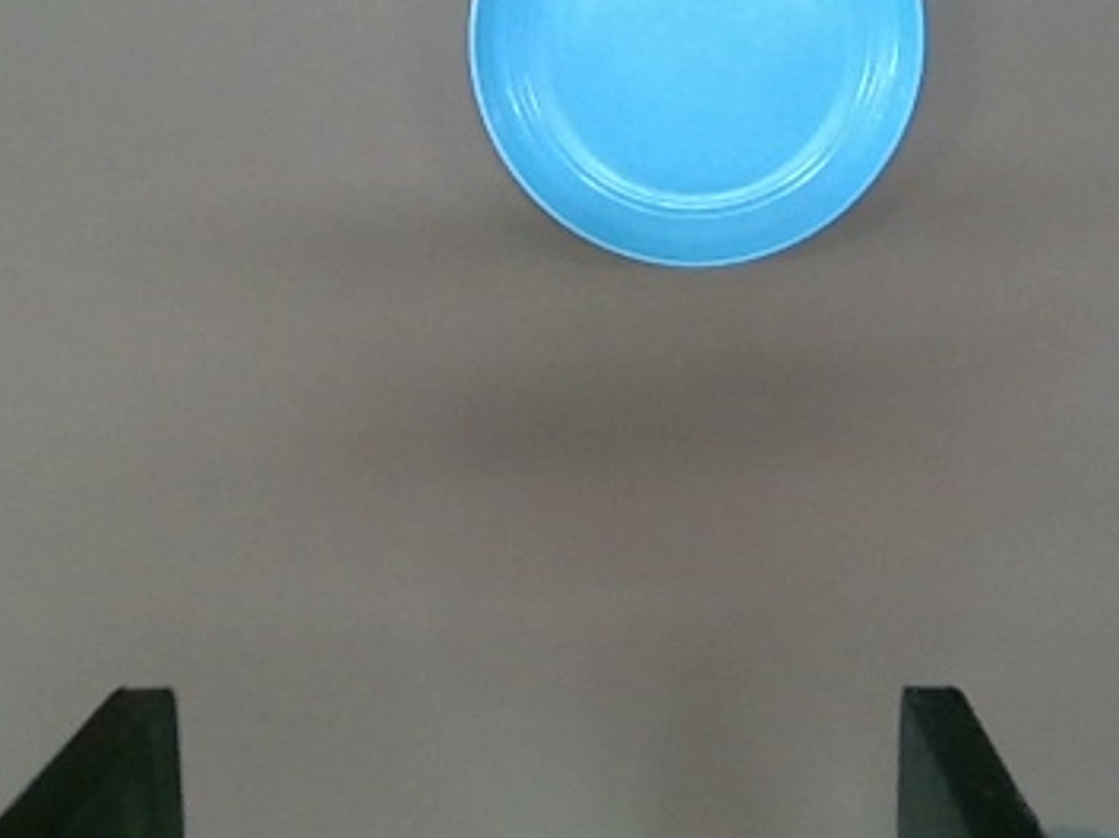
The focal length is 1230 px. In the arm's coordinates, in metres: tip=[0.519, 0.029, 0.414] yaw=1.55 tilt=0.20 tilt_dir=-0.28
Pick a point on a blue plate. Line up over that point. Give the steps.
Blue plate: pixel (697, 39)
Going straight down, the gripper lands at: (644, 133)
Error right in the picture ~ 0.024 m
Error up in the picture ~ 0.042 m
Picture right, in the arm's axes = (cos(yaw), sin(yaw)) = (cos(1.55), sin(1.55)) = (0.021, 1.000)
Picture up, in the arm's axes = (-sin(yaw), cos(yaw)) = (-1.000, 0.021)
Move = error right * picture right + error up * picture up = 0.024 * (0.021, 1.000) + 0.042 * (-1.000, 0.021) = (-0.041, 0.025) m
New position = tip + move = (0.519, 0.029) + (-0.041, 0.025) = (0.478, 0.054) m
Length of the move = sqrt((-0.041)**2 + 0.025**2) = 0.048 m
Lined up already (within 0.02 m)? 0.048 >= 0.02, so no
